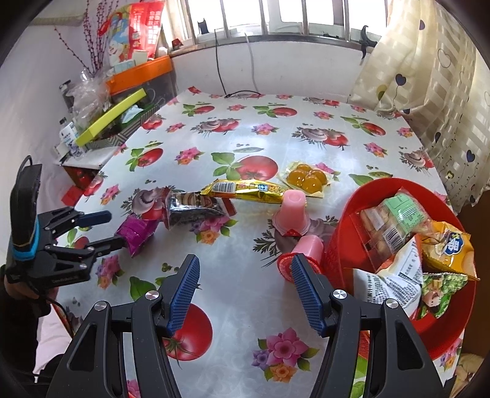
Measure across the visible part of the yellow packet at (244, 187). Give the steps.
Physical span ≈ 2.5 cm
Edge pixels: (243, 199), (245, 180)
Span in the image = √((245 − 243)² + (199 − 180)²) = 19 px
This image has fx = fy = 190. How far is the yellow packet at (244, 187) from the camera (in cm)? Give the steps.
Distance = focal length × physical span / span in the image = 190 × 2.5 / 19 = 25.0 cm
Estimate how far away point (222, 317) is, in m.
0.16
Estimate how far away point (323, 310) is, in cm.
6.7
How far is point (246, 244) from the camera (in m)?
0.21
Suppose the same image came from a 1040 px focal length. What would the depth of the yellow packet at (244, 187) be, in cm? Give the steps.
Distance = focal length × physical span / span in the image = 1040 × 2.5 / 19 = 136.8 cm
